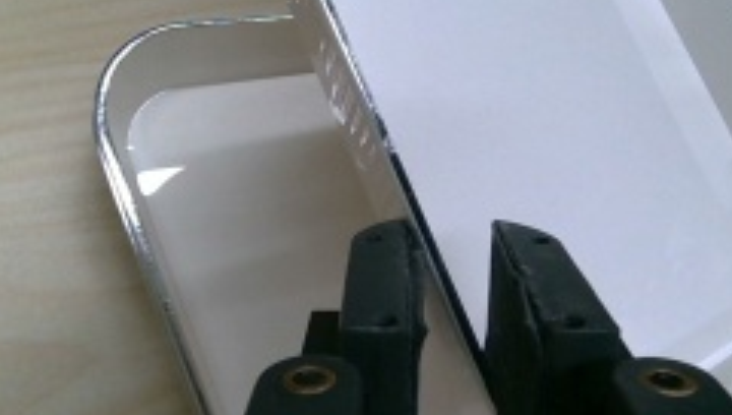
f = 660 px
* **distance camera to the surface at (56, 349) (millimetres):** 155
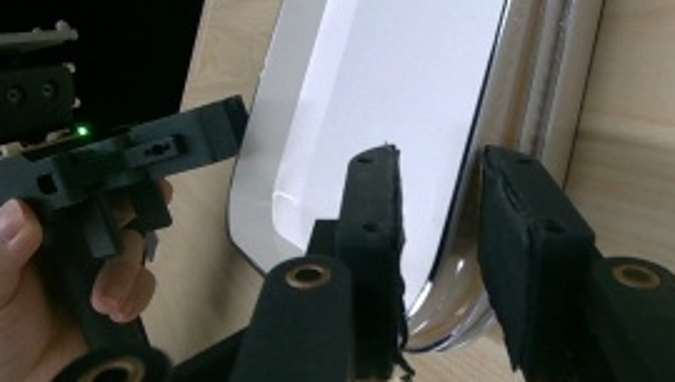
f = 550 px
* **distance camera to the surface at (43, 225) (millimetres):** 246
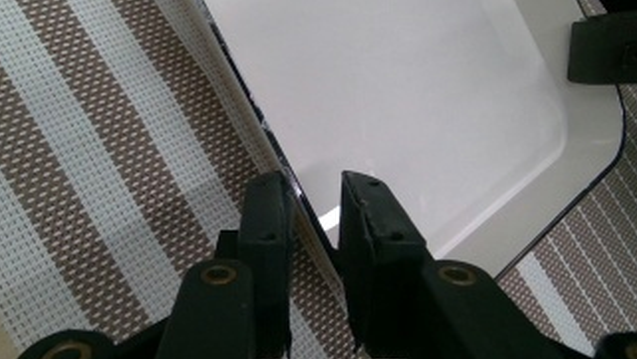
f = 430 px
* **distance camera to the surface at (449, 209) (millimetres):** 152
